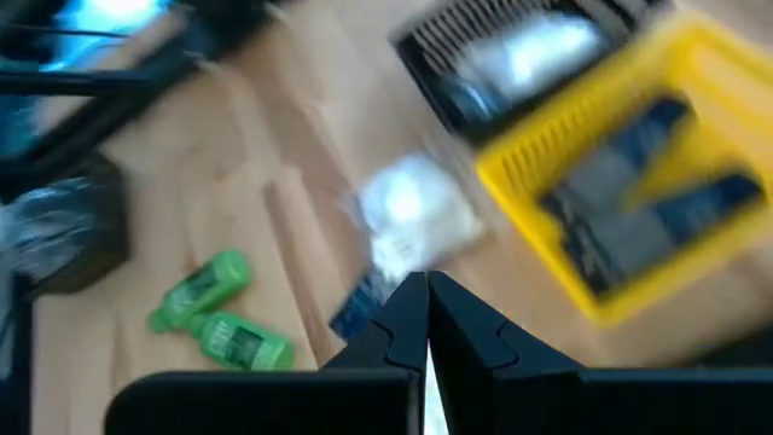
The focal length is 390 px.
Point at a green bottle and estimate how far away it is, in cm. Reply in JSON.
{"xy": [221, 277], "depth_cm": 32.9}
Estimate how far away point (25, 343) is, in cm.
43.1
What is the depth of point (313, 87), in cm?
40.0
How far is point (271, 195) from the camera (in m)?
0.37
